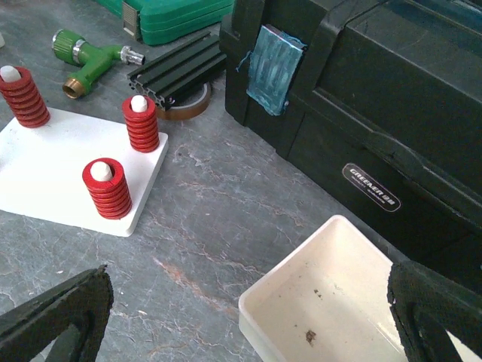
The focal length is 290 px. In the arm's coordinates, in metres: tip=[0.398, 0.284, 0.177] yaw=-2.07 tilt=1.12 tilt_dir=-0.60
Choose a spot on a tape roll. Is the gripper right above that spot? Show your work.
Tape roll: at (181, 112)
Where the gripper would land: (204, 346)
Error right in the image ≈ -0.046 m
Error up in the image ≈ 0.241 m
Image right, in the arm's axes = (cos(yaw), sin(yaw)) = (cos(-2.07), sin(-2.07)) = (-0.479, -0.878)
Image up, in the arm's axes = (-sin(yaw), cos(yaw)) = (0.878, -0.479)
Move = error right × image right + error up × image up = -0.046 × (-0.479, -0.878) + 0.241 × (0.878, -0.479) = (0.234, -0.075) m
Goal = tip + move = (0.398, 0.284) + (0.234, -0.075) = (0.632, 0.209) m
Distance to move = √(0.234² + (-0.075)²) = 0.246 m
Lined up (within 0.02 m)? 0.246 ≥ 0.02, so no
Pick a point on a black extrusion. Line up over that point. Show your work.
Black extrusion: at (168, 79)
Where the gripper would land: (204, 346)
Error right in the image ≈ -0.066 m
Error up in the image ≈ 0.267 m
Image right, in the arm's axes = (cos(yaw), sin(yaw)) = (cos(-2.07), sin(-2.07)) = (-0.479, -0.878)
Image up, in the arm's axes = (-sin(yaw), cos(yaw)) = (0.878, -0.479)
Move = error right × image right + error up × image up = -0.066 × (-0.479, -0.878) + 0.267 × (0.878, -0.479) = (0.266, -0.070) m
Goal = tip + move = (0.398, 0.284) + (0.266, -0.070) = (0.664, 0.214) m
Distance to move = √(0.266² + (-0.070)²) = 0.275 m
Lined up to begin with (within 0.02 m)? 0.275 ≥ 0.02, so no
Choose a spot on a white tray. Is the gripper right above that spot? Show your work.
White tray: at (327, 290)
Where the gripper would land: (204, 346)
Error right in the image ≈ 0.107 m
Error up in the image ≈ 0.046 m
Image right, in the arm's axes = (cos(yaw), sin(yaw)) = (cos(-2.07), sin(-2.07)) = (-0.479, -0.878)
Image up, in the arm's axes = (-sin(yaw), cos(yaw)) = (0.878, -0.479)
Move = error right × image right + error up × image up = 0.107 × (-0.479, -0.878) + 0.046 × (0.878, -0.479) = (-0.011, -0.116) m
Goal = tip + move = (0.398, 0.284) + (-0.011, -0.116) = (0.387, 0.168) m
Distance to move = √((-0.011)² + (-0.116)²) = 0.117 m
Lined up (within 0.02 m)? 0.117 ≥ 0.02, so no
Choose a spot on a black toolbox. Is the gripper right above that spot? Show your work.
Black toolbox: at (380, 121)
Where the gripper would land: (204, 346)
Error right in the image ≈ 0.117 m
Error up in the image ≈ 0.141 m
Image right, in the arm's axes = (cos(yaw), sin(yaw)) = (cos(-2.07), sin(-2.07)) = (-0.479, -0.878)
Image up, in the arm's axes = (-sin(yaw), cos(yaw)) = (0.878, -0.479)
Move = error right × image right + error up × image up = 0.117 × (-0.479, -0.878) + 0.141 × (0.878, -0.479) = (0.068, -0.170) m
Goal = tip + move = (0.398, 0.284) + (0.068, -0.170) = (0.466, 0.114) m
Distance to move = √(0.068² + (-0.170)²) = 0.183 m
Lined up (within 0.02 m)? 0.183 ≥ 0.02, so no
